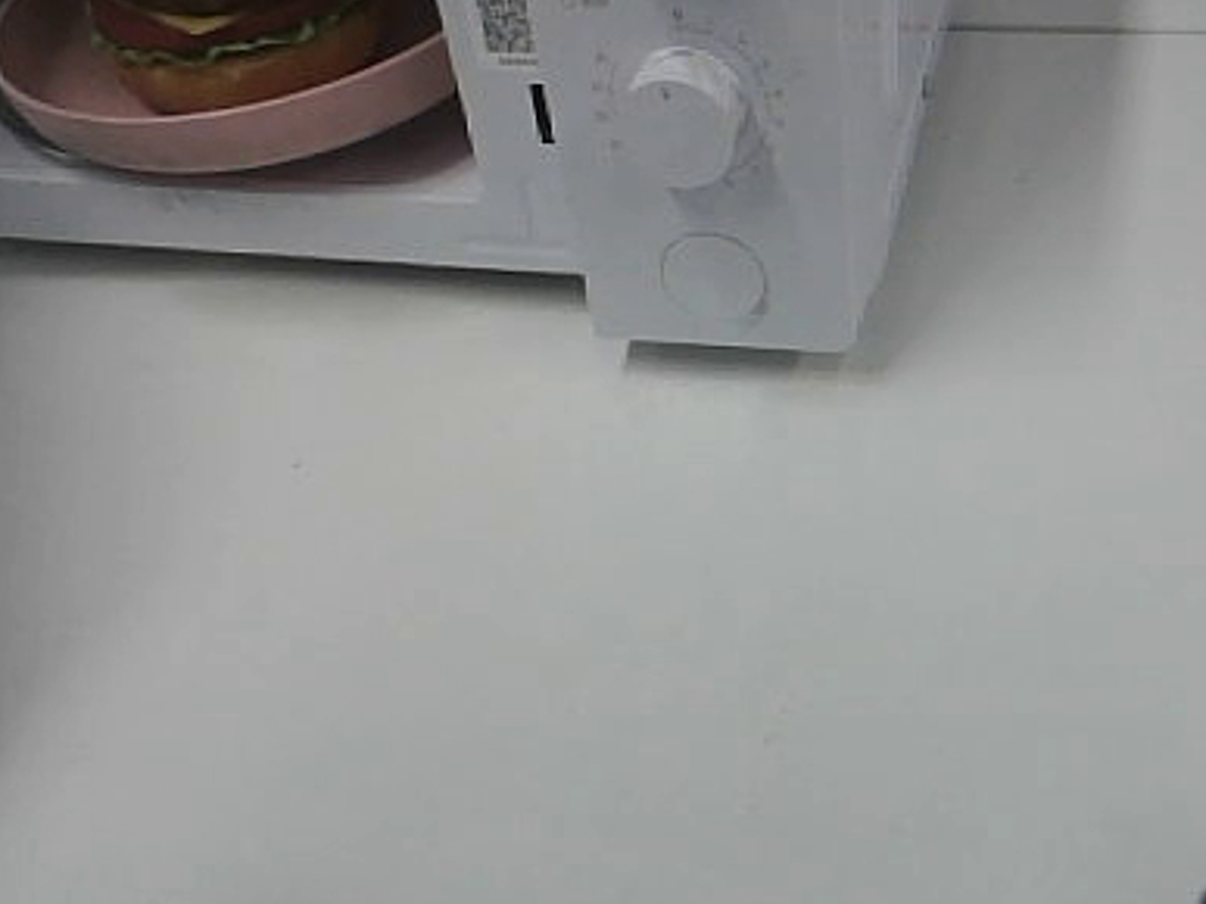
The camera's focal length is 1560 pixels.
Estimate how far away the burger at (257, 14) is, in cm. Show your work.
Actual size ≈ 9.5 cm
Edges: (91, 14), (381, 14)
Size in the image = 381 - 91 = 290 px
Distance = focal length · actual size / size in the image = 1560 · 9.5 / 290 = 51.1 cm
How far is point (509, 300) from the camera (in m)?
0.574
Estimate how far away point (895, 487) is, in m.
0.497
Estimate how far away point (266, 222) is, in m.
0.547
